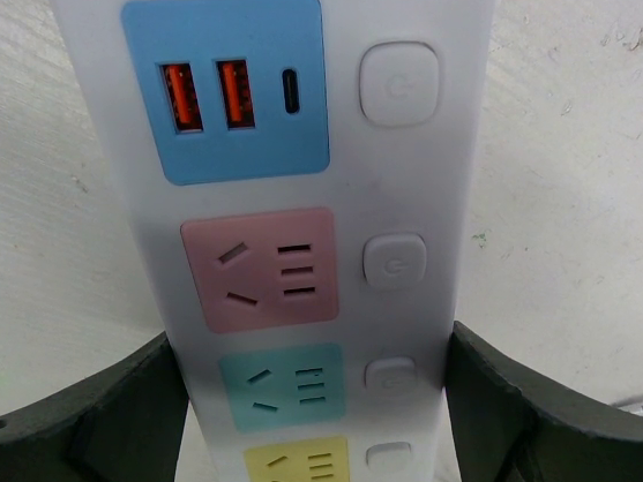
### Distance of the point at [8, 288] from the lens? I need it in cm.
Estimated at 13.9 cm.

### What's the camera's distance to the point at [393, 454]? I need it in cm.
15.0 cm.

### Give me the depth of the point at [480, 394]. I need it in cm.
Roughly 10.7 cm from the viewpoint.

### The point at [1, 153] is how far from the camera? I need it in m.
Approximately 0.119 m.

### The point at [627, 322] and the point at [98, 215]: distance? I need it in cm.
The distance is about 19.1 cm.

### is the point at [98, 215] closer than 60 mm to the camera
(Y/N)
N

